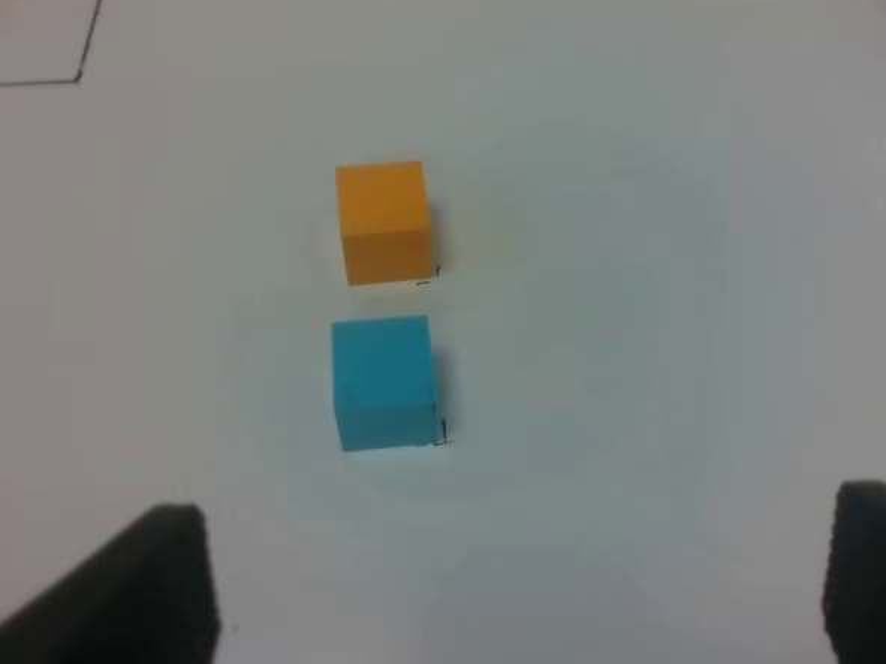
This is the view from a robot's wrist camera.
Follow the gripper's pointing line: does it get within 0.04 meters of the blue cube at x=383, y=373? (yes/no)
no
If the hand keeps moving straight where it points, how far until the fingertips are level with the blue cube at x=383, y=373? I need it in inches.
Still 8.7 inches.
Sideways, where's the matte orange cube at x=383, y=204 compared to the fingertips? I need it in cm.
Best guess: 4.5 centimeters left.
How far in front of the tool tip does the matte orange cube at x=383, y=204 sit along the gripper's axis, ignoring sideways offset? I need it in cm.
Something like 29.1 centimeters.
